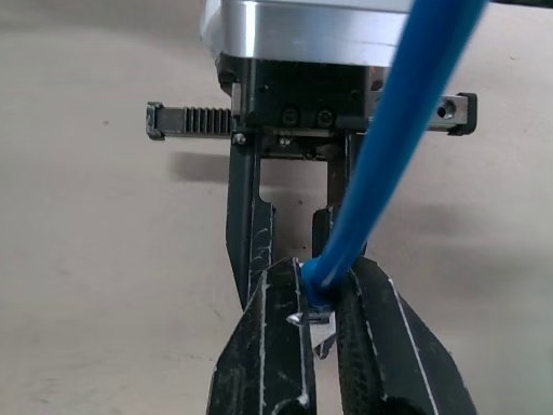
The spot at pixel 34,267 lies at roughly 149 millimeters from the camera.
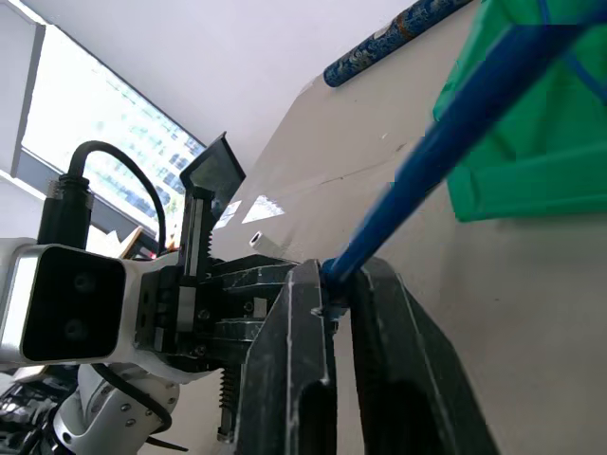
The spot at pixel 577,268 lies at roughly 171 millimeters from the camera.
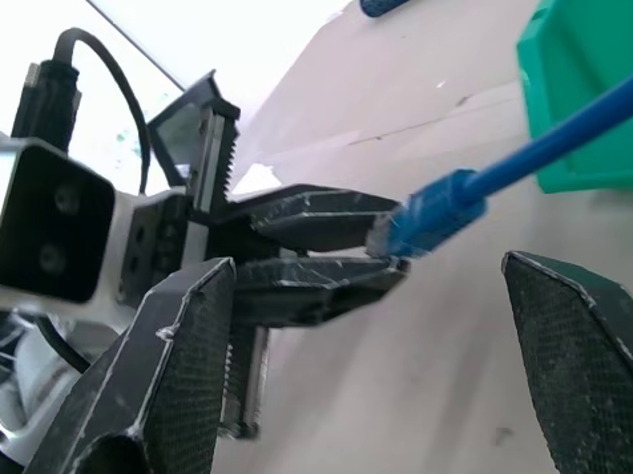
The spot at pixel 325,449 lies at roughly 250 millimeters from the camera.
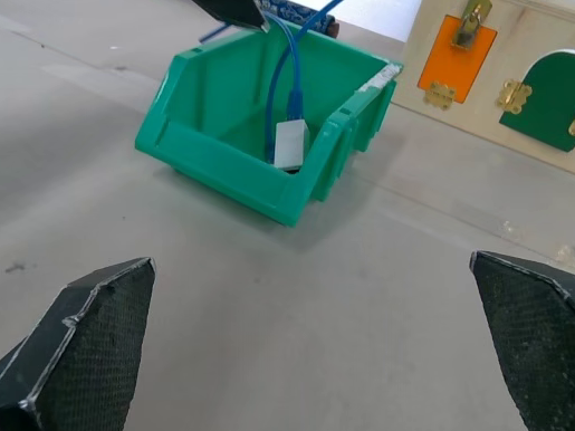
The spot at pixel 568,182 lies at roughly 432 millimeters from the camera.
